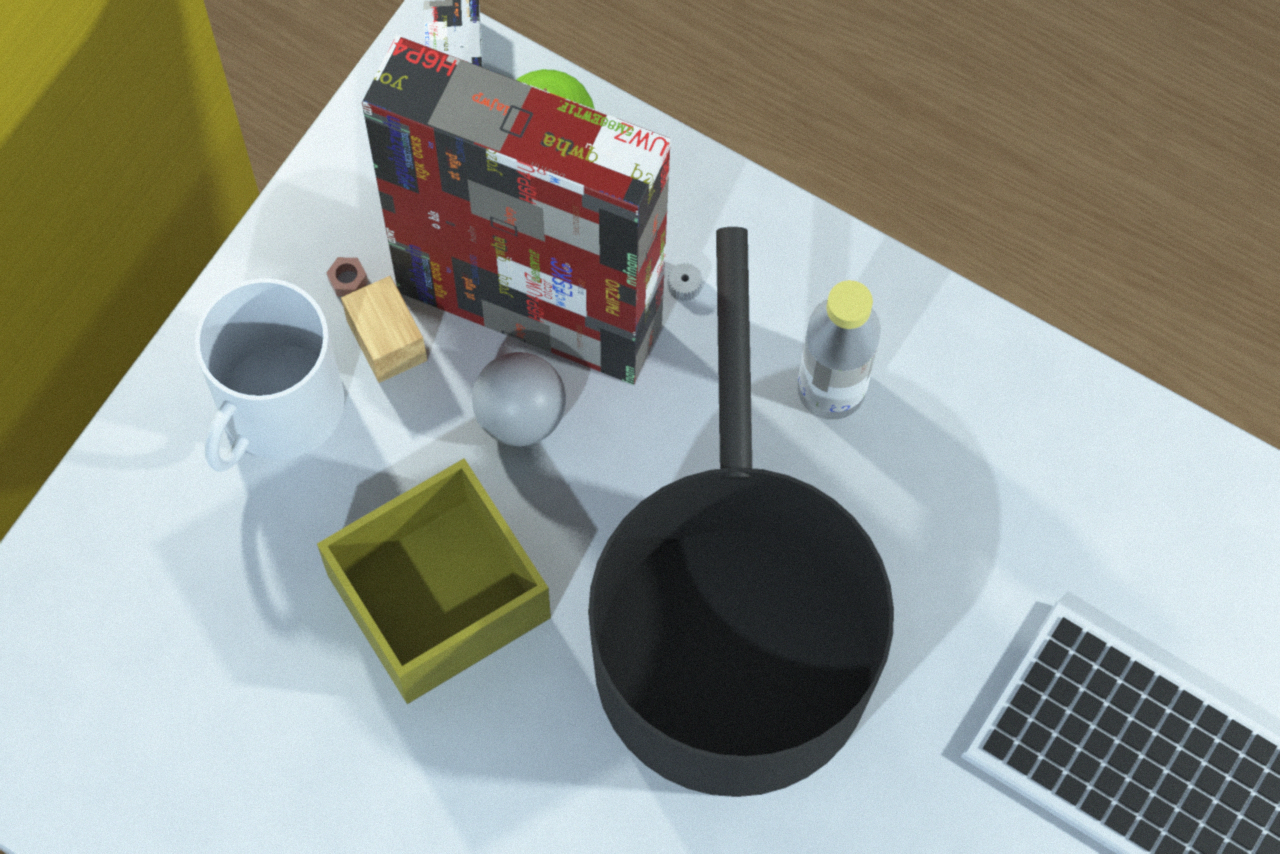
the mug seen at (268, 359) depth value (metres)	1.8
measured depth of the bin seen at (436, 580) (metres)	1.8
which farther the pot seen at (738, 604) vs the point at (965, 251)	point at (965, 251)
